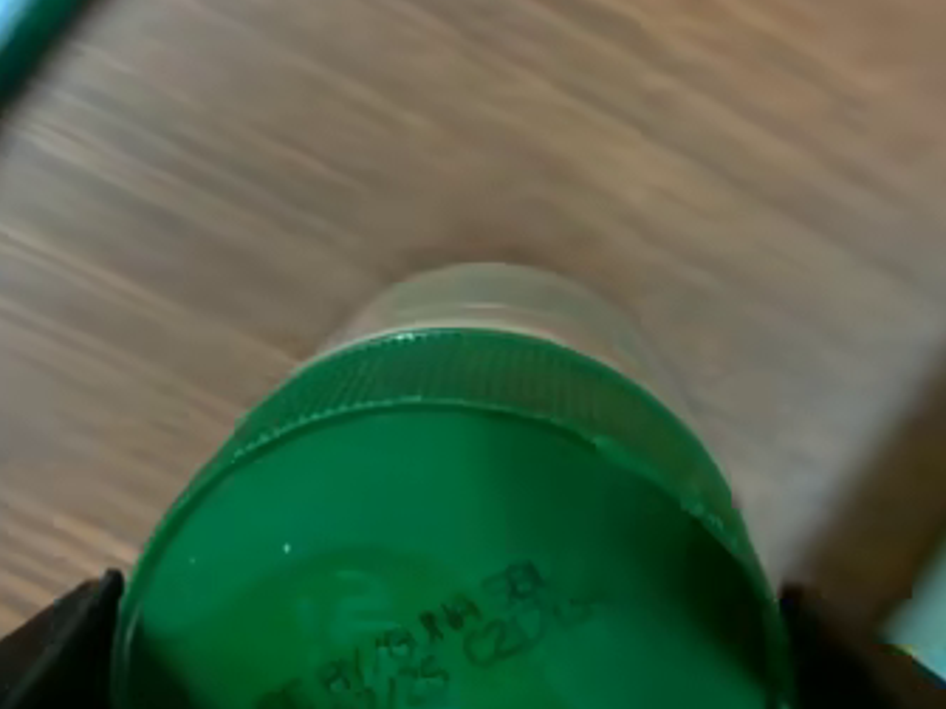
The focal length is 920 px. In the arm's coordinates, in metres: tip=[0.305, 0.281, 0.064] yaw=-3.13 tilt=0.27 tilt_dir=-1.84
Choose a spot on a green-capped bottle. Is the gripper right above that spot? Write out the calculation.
Green-capped bottle: at (456, 577)
Where the gripper would land: (449, 627)
Gap right in the image ≈ -0.001 m
Gap up in the image ≈ 0.012 m
Image right, in the arm's axes = (cos(yaw), sin(yaw)) = (cos(-3.13), sin(-3.13)) = (-1.000, -0.012)
Image up, in the arm's axes = (-sin(yaw), cos(yaw)) = (0.012, -1.000)
Move = gap right × image right + gap up × image up = -0.001 × (-1.000, -0.012) + 0.012 × (0.012, -1.000) = (0.001, -0.012) m
Goal = tip + move = (0.305, 0.281) + (0.001, -0.012) = (0.306, 0.269) m
Length of the move = √(0.001² + (-0.012)²) = 0.012 m
Lined up (within 0.02 m)? 0.012 < 0.02, so yes
